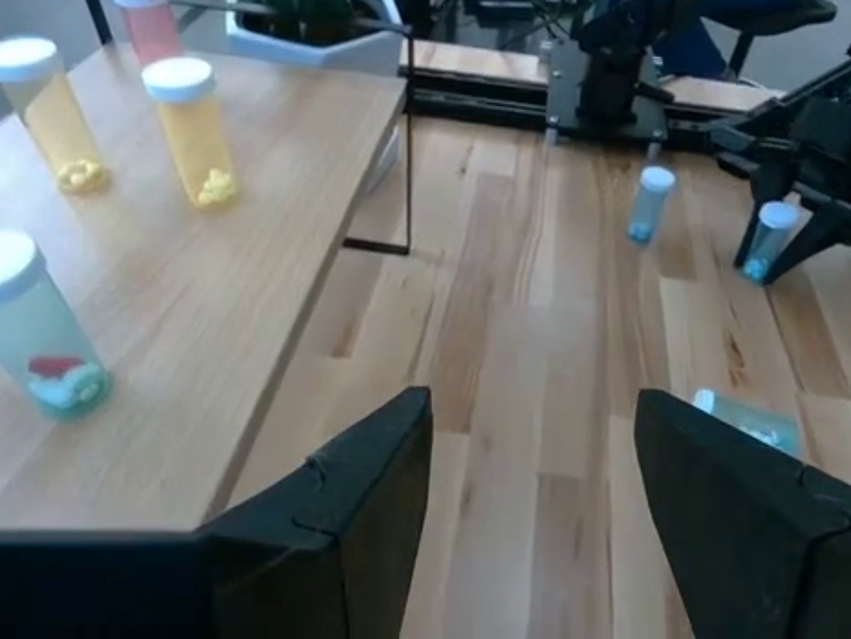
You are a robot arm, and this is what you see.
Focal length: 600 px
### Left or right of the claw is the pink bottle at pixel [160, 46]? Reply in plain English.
To reach the pink bottle at pixel [160, 46], the hand has to go left.

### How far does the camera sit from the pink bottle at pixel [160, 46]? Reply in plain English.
The distance between the lens and the pink bottle at pixel [160, 46] is 31.0 cm.

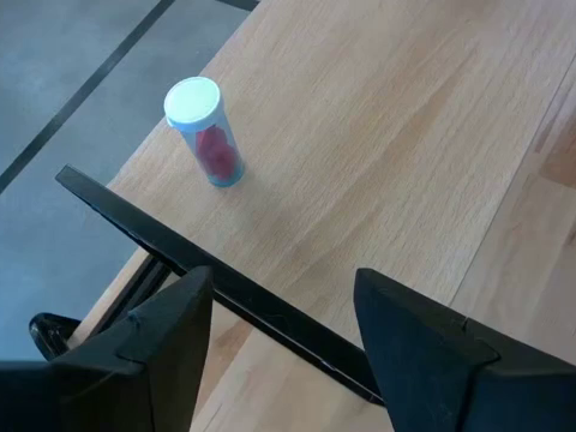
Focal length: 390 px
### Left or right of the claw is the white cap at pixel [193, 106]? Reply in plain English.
To reach the white cap at pixel [193, 106], the hand has to go left.

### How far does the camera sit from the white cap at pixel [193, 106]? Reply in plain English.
The distance between the lens and the white cap at pixel [193, 106] is 16.9 cm.

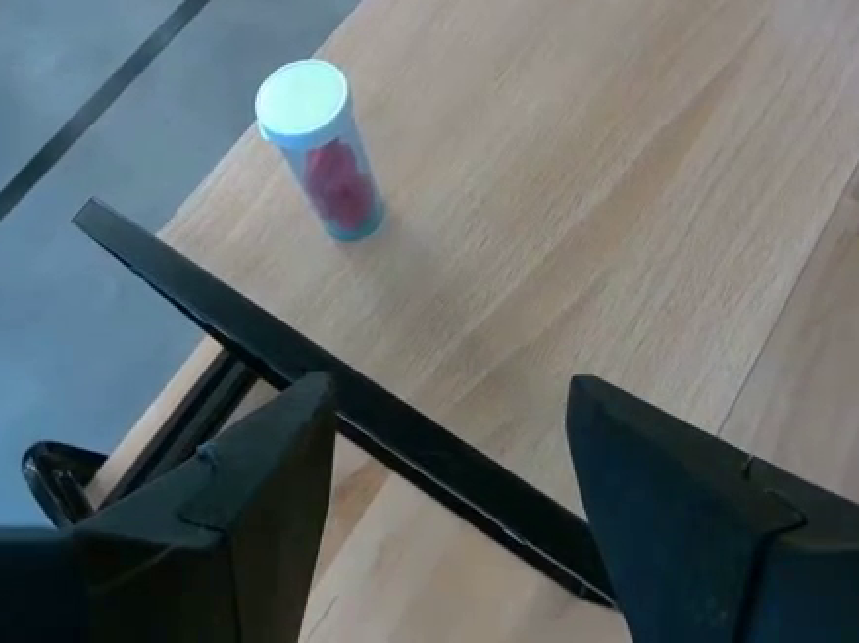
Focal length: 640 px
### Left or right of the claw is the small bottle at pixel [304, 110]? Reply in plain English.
To reach the small bottle at pixel [304, 110], the hand has to go left.

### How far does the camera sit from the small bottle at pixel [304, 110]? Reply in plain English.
The distance between the lens and the small bottle at pixel [304, 110] is 16.8 cm.

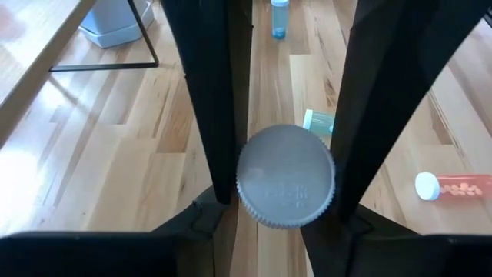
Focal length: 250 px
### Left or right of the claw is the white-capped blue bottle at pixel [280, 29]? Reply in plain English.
To reach the white-capped blue bottle at pixel [280, 29], the hand has to go right.

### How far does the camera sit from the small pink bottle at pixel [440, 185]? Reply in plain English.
The distance between the lens and the small pink bottle at pixel [440, 185] is 23.6 cm.

